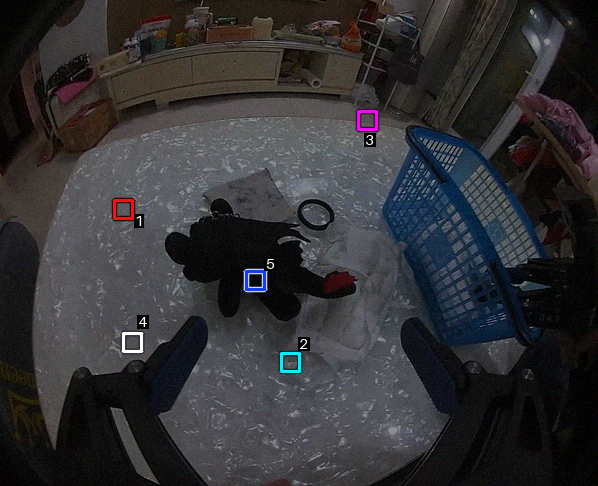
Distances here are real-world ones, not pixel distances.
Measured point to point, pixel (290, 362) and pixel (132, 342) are 6.5 in apart.
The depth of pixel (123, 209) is 9.4 in.
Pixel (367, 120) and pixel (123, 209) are 62.9 in apart.
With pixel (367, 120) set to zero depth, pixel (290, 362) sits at -46.8 in.
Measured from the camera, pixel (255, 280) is 7.3 in away.
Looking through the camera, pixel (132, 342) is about 6.7 in away.
